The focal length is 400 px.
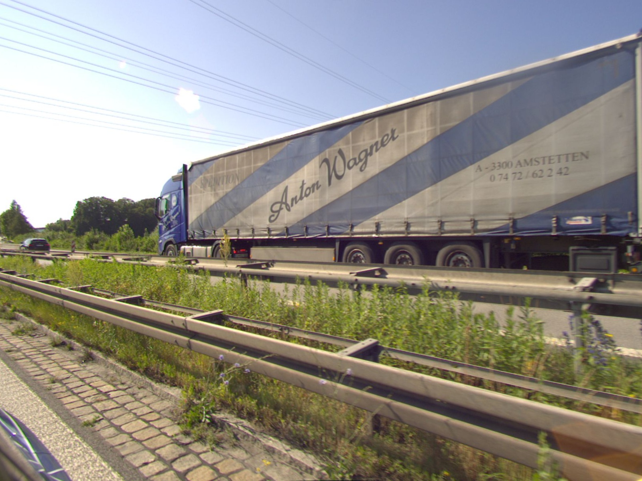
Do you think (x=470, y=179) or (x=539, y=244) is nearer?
(x=539, y=244)

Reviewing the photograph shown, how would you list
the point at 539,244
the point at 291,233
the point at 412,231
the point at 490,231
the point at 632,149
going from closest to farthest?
the point at 632,149, the point at 539,244, the point at 490,231, the point at 412,231, the point at 291,233

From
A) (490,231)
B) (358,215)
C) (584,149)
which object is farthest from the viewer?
(358,215)

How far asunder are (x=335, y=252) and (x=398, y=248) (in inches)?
67.7

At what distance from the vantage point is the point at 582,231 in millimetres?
6220

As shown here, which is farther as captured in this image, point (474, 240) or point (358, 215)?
point (358, 215)

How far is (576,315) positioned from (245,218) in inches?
418

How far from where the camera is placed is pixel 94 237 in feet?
194

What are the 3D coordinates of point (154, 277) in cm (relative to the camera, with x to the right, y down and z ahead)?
(-288, 62, 709)

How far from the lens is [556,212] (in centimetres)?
648

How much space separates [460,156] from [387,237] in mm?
2470

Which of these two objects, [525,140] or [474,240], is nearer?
[525,140]

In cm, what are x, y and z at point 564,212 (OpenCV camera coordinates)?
(402, -46, 642)

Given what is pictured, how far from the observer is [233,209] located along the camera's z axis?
12876 millimetres

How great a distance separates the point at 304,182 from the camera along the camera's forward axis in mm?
10729

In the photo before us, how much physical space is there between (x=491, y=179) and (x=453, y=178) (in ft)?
2.48

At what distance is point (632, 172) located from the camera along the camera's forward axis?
5.80 metres

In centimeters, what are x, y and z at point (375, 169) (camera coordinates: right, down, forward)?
(125, -158, 911)

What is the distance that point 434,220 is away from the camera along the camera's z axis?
26.4ft

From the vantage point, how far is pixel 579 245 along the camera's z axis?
649 centimetres

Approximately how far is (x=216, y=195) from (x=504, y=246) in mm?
10047

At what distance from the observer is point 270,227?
11.6 metres

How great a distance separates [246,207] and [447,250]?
21.3 ft
